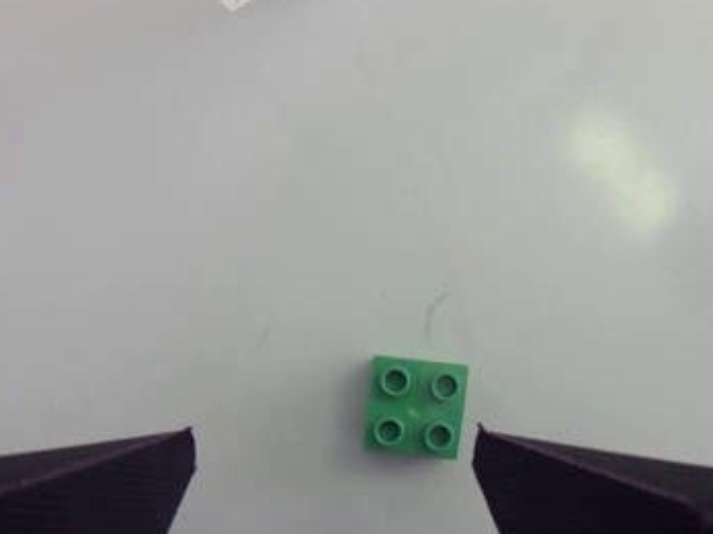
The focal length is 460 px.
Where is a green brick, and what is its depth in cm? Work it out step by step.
Pixel: (418, 387)
Edges: (366, 402), (464, 413)
Span in pixels = sqrt((464 - 366)**2 + (413 - 402)**2) = 99 px
Physical span ~ 3.1 cm
Depth = focal length * physical span / span in pixels = 460 * 3.1 / 99 = 14.4 cm
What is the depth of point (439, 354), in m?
0.165
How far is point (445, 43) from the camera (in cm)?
18.0
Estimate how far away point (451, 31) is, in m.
0.180
